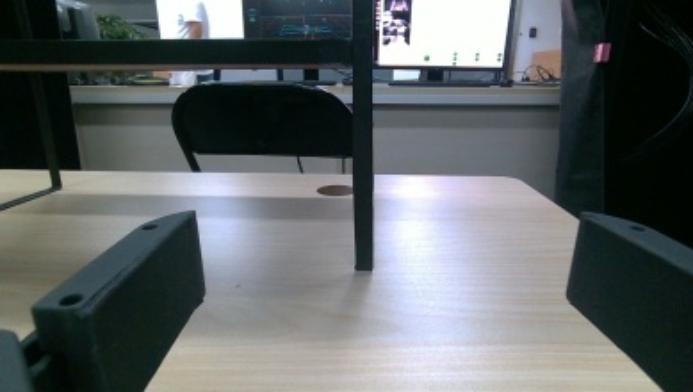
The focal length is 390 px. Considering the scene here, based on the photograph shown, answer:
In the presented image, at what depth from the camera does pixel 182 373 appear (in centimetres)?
18.6

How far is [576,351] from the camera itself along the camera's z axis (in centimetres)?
20.5

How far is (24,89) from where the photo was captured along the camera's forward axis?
125.6 cm

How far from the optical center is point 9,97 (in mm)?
1256

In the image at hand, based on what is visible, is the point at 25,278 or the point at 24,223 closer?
the point at 25,278

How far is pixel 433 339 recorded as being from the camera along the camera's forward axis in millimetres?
213

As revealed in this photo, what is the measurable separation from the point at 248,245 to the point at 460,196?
0.27m

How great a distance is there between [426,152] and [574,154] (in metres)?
0.51

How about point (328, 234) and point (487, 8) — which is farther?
point (487, 8)

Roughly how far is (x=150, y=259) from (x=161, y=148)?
168.7 centimetres

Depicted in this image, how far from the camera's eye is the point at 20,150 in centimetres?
128.0

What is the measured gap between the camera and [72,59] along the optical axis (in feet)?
0.91

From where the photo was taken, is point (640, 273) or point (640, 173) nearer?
point (640, 273)

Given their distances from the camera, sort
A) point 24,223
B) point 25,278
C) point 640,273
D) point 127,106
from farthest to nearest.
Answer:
point 127,106
point 24,223
point 25,278
point 640,273

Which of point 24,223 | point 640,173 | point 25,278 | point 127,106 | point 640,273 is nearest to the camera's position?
point 640,273

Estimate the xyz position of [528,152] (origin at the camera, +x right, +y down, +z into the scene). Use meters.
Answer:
(0.705, -0.169, 1.499)

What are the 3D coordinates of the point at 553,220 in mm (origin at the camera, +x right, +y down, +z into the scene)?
(217, 25, 404)

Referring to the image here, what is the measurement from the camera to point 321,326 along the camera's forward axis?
22.4 cm

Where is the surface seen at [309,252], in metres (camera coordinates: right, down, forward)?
(-0.031, 0.047, 0.322)

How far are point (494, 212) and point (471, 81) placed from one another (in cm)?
152.6

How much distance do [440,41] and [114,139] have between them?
1.46m

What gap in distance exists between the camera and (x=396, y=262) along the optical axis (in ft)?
1.00

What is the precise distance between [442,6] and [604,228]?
185.4cm
